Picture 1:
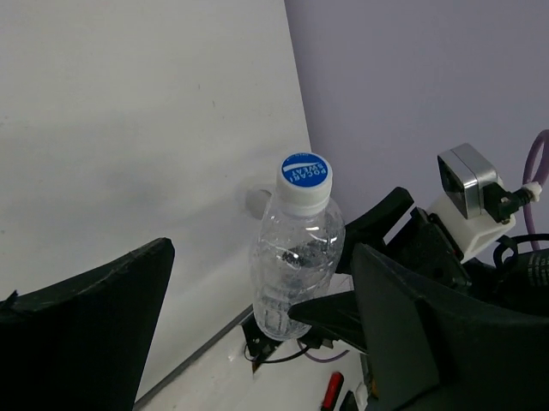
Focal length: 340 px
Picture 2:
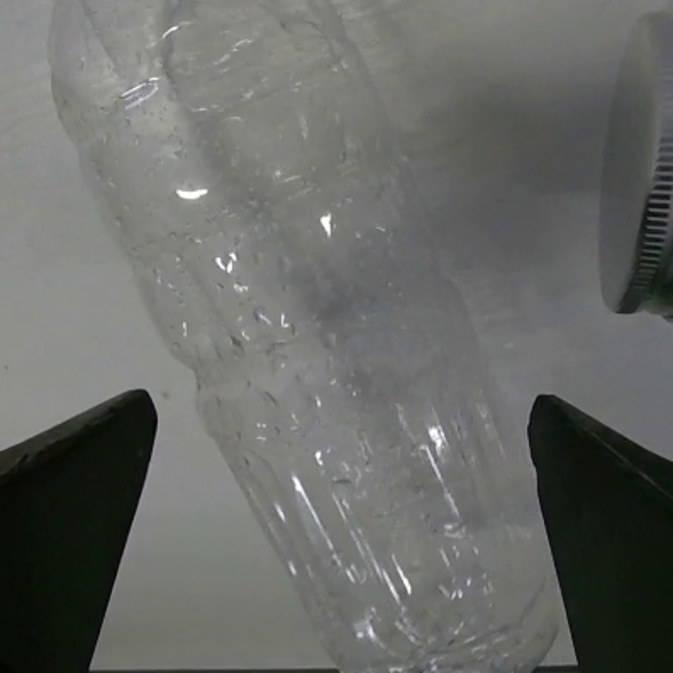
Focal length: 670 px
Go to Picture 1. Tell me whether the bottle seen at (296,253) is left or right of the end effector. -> right
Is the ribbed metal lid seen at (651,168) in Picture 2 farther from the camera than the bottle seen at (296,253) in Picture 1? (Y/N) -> N
